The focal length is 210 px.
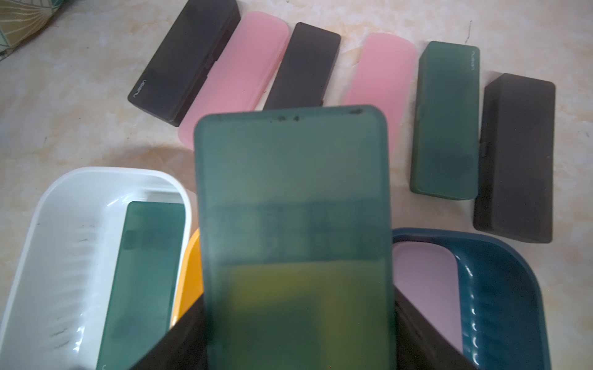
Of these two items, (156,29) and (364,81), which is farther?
(156,29)

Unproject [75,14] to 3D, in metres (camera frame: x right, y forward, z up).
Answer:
(-0.381, 0.356, 0.270)

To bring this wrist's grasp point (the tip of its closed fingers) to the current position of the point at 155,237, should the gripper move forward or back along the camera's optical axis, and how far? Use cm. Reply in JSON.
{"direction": "forward", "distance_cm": 14.8}

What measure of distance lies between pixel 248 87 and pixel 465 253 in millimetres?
343

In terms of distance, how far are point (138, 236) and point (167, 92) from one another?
0.186 meters

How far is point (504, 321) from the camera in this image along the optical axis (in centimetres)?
21.7

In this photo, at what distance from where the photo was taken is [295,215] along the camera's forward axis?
68 mm

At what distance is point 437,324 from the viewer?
0.742 feet

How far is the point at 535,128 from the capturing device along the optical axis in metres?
0.264

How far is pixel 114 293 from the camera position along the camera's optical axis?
0.749 ft

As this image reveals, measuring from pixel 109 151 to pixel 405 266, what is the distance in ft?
1.395

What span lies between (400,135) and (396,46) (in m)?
0.123

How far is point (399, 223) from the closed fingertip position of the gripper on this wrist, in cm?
21.6

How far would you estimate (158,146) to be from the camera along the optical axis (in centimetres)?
30.3

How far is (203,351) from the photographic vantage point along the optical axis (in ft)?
0.243

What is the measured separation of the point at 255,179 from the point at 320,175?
0.070ft

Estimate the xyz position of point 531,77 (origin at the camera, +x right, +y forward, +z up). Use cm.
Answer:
(34.6, 30.6, 14.5)

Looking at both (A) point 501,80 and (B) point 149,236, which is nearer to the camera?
(B) point 149,236

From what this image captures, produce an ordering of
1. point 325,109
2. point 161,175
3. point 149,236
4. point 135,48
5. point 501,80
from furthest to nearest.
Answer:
point 135,48
point 501,80
point 149,236
point 161,175
point 325,109

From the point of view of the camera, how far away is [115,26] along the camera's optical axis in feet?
1.149

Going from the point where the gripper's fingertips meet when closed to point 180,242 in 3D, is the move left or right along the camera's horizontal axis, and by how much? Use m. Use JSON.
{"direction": "left", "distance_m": 0.141}

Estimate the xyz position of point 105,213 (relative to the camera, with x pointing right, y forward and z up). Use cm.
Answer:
(-25.0, 27.0, -3.7)

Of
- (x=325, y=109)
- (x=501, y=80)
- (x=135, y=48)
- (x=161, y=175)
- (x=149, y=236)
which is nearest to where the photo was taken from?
(x=325, y=109)

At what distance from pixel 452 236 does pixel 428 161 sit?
9.5 cm

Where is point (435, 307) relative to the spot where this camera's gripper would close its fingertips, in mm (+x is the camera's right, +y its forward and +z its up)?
(148, 135, -78)

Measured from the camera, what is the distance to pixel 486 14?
13.19 inches
